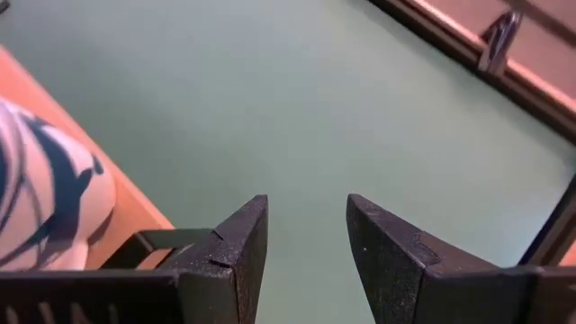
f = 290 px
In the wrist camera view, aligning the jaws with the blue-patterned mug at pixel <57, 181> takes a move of 10 centimeters left and 1 centimeter up.
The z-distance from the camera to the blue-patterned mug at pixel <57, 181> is 11 centimeters.
